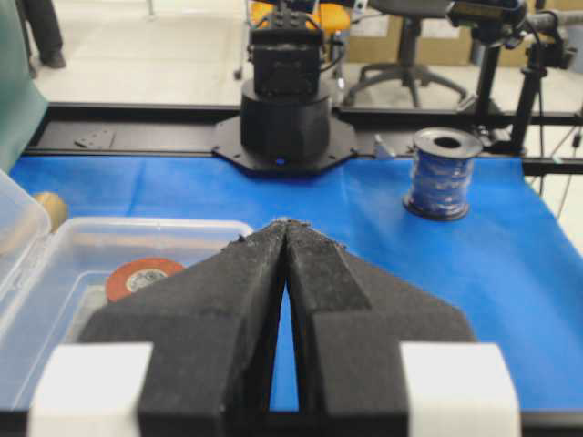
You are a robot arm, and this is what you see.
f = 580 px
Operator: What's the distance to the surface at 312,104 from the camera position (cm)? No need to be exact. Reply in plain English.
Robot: The surface at 312,104 sits about 77 centimetres away.
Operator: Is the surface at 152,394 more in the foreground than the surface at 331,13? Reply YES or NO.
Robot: YES.
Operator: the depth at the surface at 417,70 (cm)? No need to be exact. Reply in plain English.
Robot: 320 centimetres from the camera.
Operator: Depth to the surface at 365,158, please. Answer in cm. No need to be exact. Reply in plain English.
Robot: Close to 85 centimetres.
